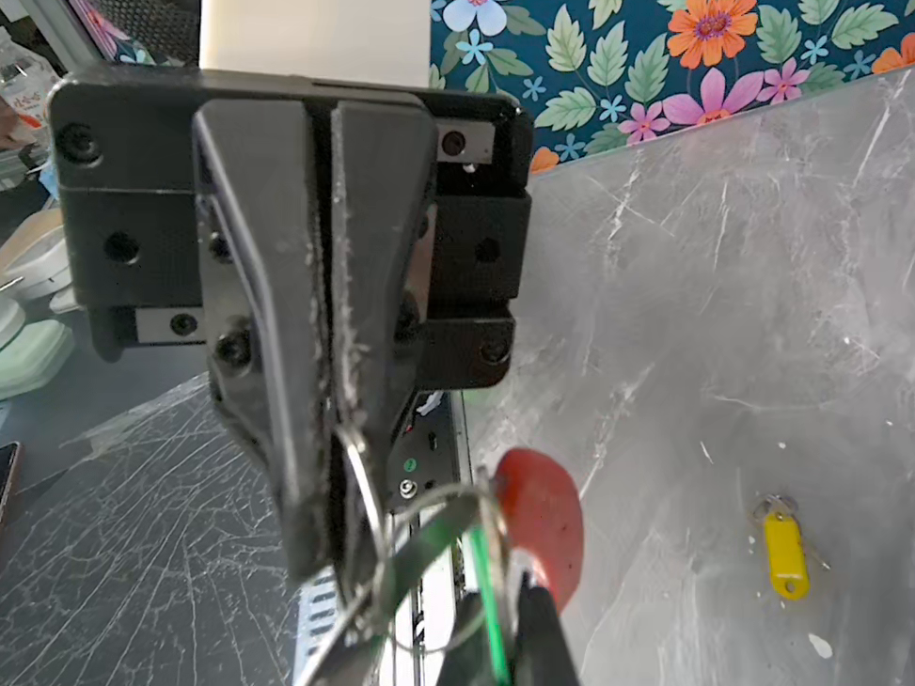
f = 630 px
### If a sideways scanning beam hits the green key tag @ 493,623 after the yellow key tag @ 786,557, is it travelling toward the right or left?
left

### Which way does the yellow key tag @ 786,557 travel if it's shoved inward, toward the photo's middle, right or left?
left

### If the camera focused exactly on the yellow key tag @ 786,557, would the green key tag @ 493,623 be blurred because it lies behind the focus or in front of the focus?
in front of the focus

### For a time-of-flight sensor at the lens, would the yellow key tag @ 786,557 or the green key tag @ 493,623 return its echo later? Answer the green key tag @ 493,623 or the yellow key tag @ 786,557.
the yellow key tag

